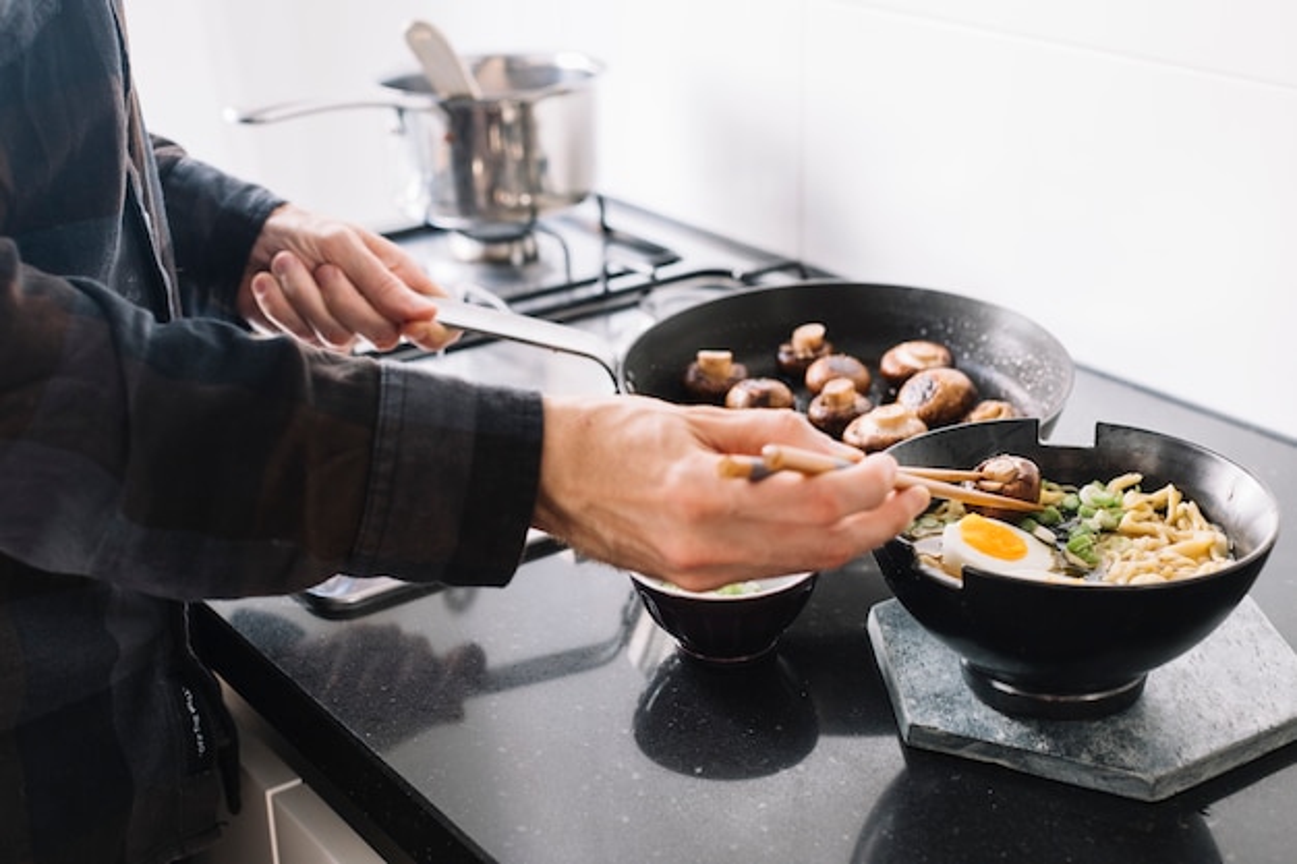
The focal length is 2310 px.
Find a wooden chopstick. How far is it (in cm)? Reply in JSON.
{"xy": [904, 477], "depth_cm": 118.3}
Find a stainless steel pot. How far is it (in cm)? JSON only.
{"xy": [487, 139], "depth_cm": 181.3}
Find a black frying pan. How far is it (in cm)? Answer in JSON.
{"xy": [848, 326], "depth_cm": 163.7}
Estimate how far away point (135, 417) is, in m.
1.123
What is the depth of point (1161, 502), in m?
1.277
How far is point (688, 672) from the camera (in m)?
1.334
